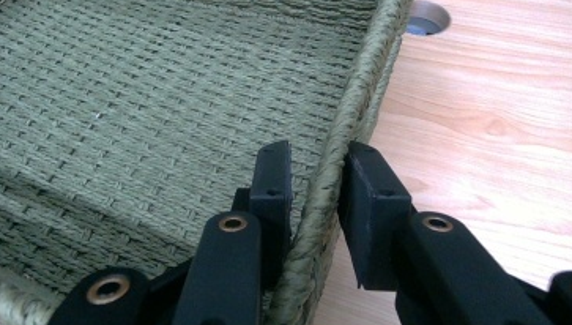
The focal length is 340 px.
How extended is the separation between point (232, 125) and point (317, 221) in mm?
161

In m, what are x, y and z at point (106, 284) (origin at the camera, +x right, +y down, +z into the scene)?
(-0.032, 0.022, 0.060)

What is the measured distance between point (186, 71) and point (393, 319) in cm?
22.0

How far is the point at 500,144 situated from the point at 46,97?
32.5 centimetres

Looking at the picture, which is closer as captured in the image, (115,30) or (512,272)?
(512,272)

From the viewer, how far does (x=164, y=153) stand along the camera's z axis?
225mm

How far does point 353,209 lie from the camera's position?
88 millimetres

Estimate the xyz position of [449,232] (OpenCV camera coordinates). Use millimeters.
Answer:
(33, 14, 70)

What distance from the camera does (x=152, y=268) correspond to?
17.9 cm

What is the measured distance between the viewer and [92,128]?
23.9cm

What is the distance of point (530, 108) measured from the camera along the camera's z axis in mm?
231

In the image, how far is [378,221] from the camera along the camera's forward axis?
0.077 meters

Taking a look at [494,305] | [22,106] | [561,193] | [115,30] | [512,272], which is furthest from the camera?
[115,30]

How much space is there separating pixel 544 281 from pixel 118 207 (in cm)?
23.5

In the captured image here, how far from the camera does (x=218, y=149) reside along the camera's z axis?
0.225 metres

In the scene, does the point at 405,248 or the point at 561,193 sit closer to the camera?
the point at 405,248

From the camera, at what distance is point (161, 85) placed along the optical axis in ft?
0.852

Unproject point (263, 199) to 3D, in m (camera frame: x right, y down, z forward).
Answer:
(-0.005, 0.008, 0.078)

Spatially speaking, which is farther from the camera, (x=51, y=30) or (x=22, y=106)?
(x=51, y=30)

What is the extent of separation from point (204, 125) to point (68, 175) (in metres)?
0.091

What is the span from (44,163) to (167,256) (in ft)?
0.378

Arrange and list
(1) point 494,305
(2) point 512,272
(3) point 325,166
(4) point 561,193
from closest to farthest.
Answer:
1. (1) point 494,305
2. (3) point 325,166
3. (2) point 512,272
4. (4) point 561,193

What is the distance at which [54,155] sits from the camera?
22.6 centimetres
